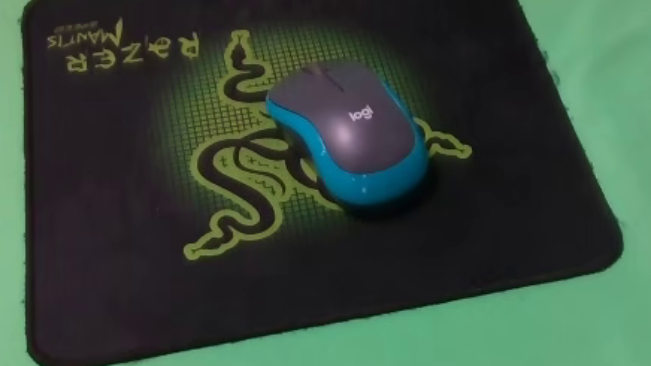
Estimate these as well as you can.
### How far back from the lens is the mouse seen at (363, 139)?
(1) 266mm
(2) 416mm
(2)

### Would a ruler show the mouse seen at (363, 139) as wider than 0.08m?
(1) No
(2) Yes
(1)

